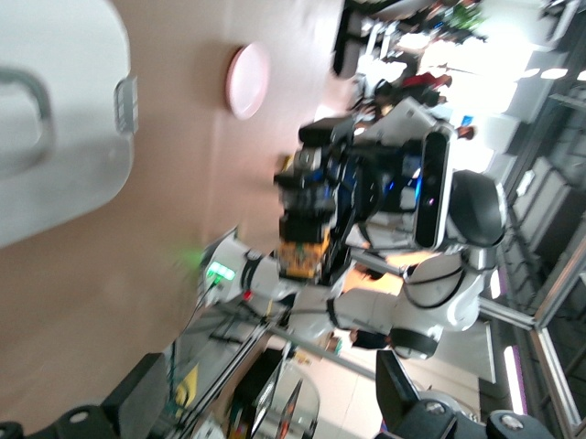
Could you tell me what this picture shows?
It shows a sideways view of a white robot arm with dark equipment at its end beside a brown tabletop holding a round pink dish and a pale object with a handle, with people and bright lights in the background.

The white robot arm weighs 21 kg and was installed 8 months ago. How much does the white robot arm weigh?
21 kg

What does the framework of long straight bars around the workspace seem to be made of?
The bars seem to be made of metal.

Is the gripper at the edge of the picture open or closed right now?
The gripper is open, with its black fingers spread apart.

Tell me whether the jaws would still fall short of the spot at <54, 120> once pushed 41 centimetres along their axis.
No

